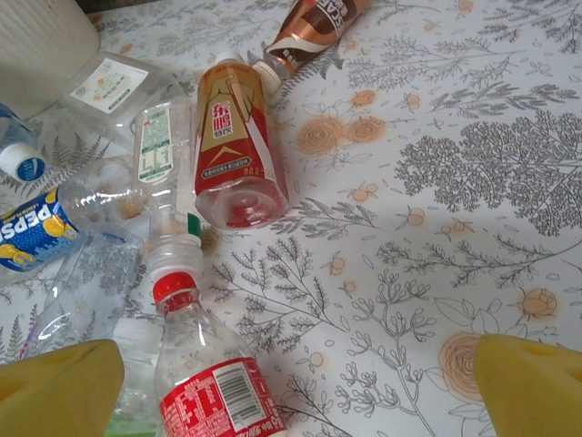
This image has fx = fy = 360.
**Quick check: is the yellow-and-red labelled bottle at x=239, y=177 too wide for fingers that open to 0.04 metres? Reply YES or NO.**
YES

**With respect to the red-capped bottle at x=213, y=391, what is the relative position of the yellow-and-red labelled bottle at x=239, y=177 along the camera's left/right, up/down and forward/back axes?**
0.006 metres right, 0.121 metres up and 0.058 metres forward

